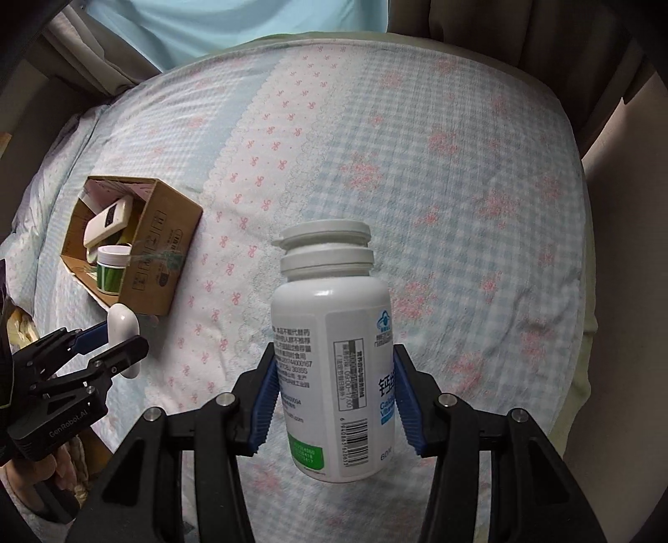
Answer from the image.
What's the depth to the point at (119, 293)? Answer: 22.2 cm
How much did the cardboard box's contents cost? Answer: Can't tell from the photo.
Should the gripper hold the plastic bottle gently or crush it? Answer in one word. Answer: Gently
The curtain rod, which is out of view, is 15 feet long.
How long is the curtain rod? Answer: The curtain rod is 15 feet long.
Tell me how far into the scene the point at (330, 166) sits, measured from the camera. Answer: 30.2 cm
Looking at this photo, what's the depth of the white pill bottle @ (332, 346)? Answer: 8.7 cm
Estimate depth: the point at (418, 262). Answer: 26.0 cm
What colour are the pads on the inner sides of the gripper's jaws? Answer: The pads are blue.
